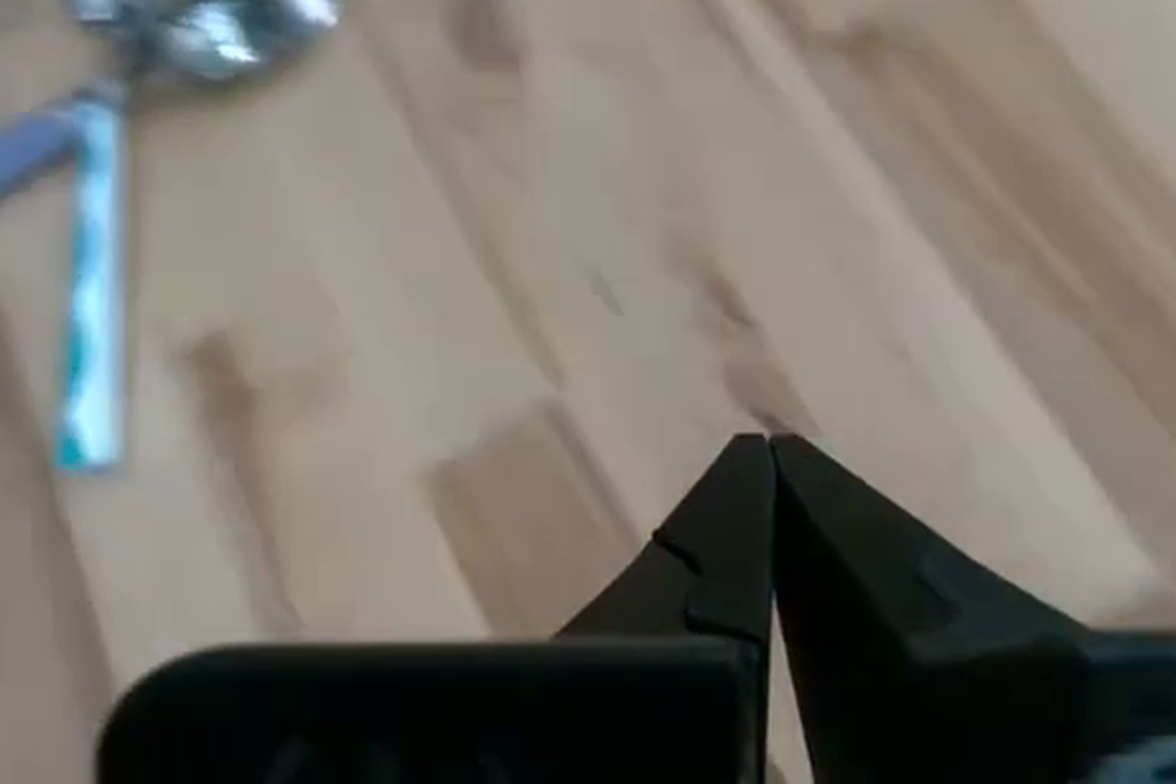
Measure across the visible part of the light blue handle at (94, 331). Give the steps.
True size ≈ 10.5 cm
Edges: (89, 470), (104, 101)
Apparent size = √((104 − 89)² + (470 − 101)²) = 369 px
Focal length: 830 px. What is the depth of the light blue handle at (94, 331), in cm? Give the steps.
Distance = focal length × true size ÷ apparent size = 830 × 10.5 ÷ 369 = 23.6 cm
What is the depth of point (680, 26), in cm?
21.4
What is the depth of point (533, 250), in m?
0.207
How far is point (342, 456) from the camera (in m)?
0.204
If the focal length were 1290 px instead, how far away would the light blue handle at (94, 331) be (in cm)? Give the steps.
Distance = focal length × true size ÷ apparent size = 1290 × 10.5 ÷ 369 = 36.7 cm
